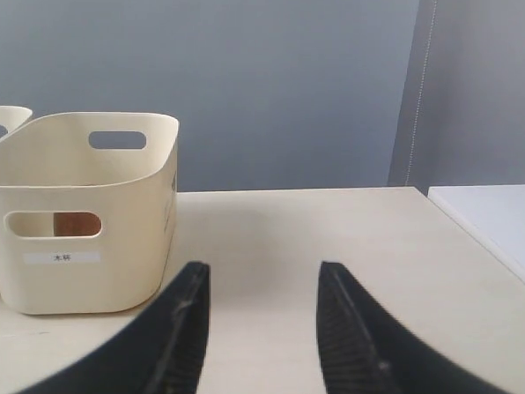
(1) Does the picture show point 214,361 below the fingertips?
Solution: yes
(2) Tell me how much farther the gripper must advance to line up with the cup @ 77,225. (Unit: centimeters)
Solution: ~34.7 centimeters
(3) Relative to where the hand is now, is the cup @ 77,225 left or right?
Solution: left
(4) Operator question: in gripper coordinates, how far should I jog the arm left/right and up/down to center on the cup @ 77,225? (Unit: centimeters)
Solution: 21.2 centimeters to the left, then 15.3 centimeters down
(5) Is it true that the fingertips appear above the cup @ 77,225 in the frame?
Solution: no
